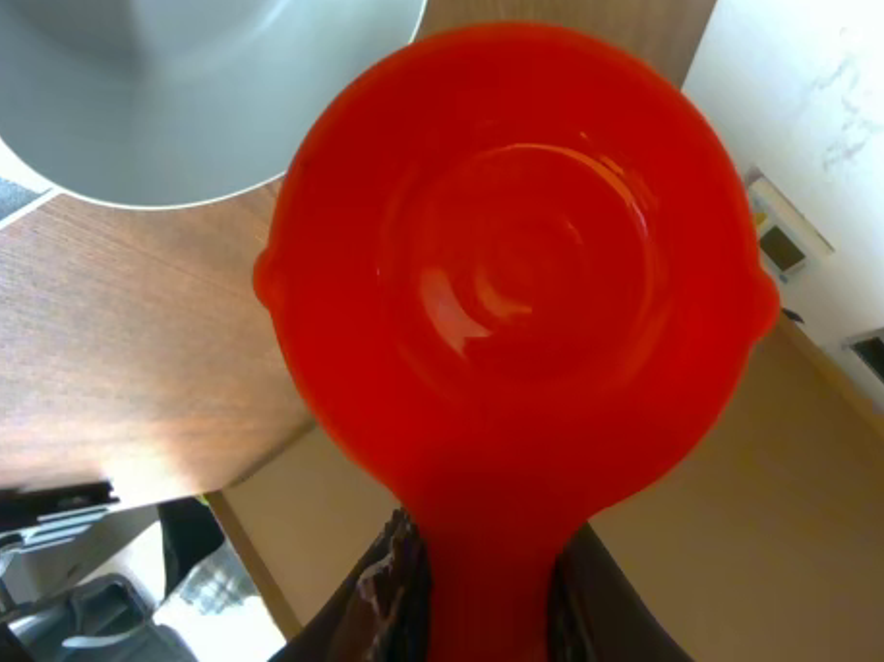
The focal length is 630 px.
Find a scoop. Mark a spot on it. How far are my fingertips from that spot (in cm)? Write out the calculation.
Where the fingertips would meet: pixel (495, 537), depth ≈ 9.5 cm
Scoop: pixel (515, 291), depth ≈ 9.4 cm
Forward = object depth − fingertip depth = 9.4 − 9.5 = -0.1 cm
Right of the fingertips ≈ 0.3 cm
Down from the fingertips ≈ -3.7 cm
Total distance = √(forward² + right² + down²) = √((-0.1)² + 0.3² + (-3.7)²) = 3.7 cm
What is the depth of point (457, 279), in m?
0.094
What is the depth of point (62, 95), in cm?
17.0
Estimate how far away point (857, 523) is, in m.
0.855
